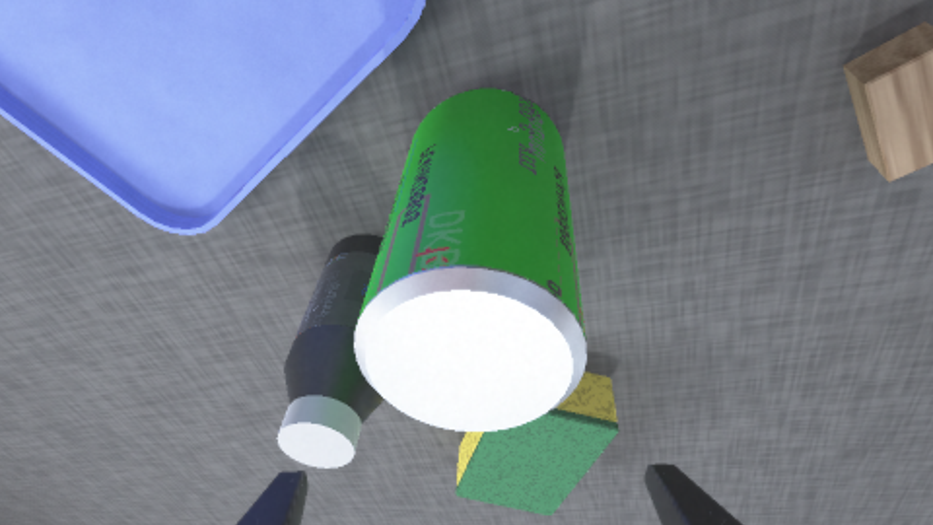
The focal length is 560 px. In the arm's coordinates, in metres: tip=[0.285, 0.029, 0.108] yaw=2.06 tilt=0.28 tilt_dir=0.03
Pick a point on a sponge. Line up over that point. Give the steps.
Sponge: pixel (539, 452)
Where the gripper would land: (485, 344)
Gap right in the picture ≈ 0.039 m
Gap up in the picture ≈ -0.168 m
Picture right, in the arm's axes = (cos(yaw), sin(yaw)) = (cos(2.06), sin(2.06)) = (-0.470, 0.883)
Picture up, in the arm's axes = (-sin(yaw), cos(yaw)) = (-0.883, -0.470)
Move = gap right * picture right + gap up * picture up = 0.039 * (-0.470, 0.883) + (-0.168) * (-0.883, -0.470) = (0.130, 0.113) m
Target = tip + move = (0.285, 0.029) + (0.130, 0.113) = (0.415, 0.142) m
Distance to move = sqrt(0.130^2 + 0.113^2) = 0.172 m
Lined up before the move (within 0.02 m)? 0.172 >= 0.02, so no
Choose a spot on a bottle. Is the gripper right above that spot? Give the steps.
Bottle: pixel (331, 362)
Where the gripper would land: (485, 344)
Gap right in the picture ≈ -0.059 m
Gap up in the picture ≈ -0.055 m
Picture right, in the arm's axes = (cos(yaw), sin(yaw)) = (cos(2.06), sin(2.06)) = (-0.470, 0.883)
Picture up, in the arm's axes = (-sin(yaw), cos(yaw)) = (-0.883, -0.470)
Move = gap right * picture right + gap up * picture up = -0.059 * (-0.470, 0.883) + (-0.055) * (-0.883, -0.470) = (0.076, -0.026) m
Target = tip + move = (0.285, 0.029) + (0.076, -0.026) = (0.361, 0.003) m
Distance to move = sqrt(0.076^2 + (-0.026)^2) = 0.080 m
Lined up (within 0.02 m)? 0.080 >= 0.02, so no
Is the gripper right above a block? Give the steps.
Block: pixel (908, 102)
Where the gripper would land: (485, 344)
Gap right in the picture ≈ 0.138 m
Gap up in the picture ≈ 0.029 m
Picture right, in the arm's axes = (cos(yaw), sin(yaw)) = (cos(2.06), sin(2.06)) = (-0.470, 0.883)
Picture up, in the arm's axes = (-sin(yaw), cos(yaw)) = (-0.883, -0.470)
Move = gap right * picture right + gap up * picture up = 0.138 * (-0.470, 0.883) + 0.029 * (-0.883, -0.470) = (-0.090, 0.108) m
Target = tip + move = (0.285, 0.029) + (-0.090, 0.108) = (0.195, 0.137) m
Distance to move = sqrt((-0.090)^2 + 0.108^2) = 0.141 m
Lined up (within 0.02 m)? 0.141 >= 0.02, so no
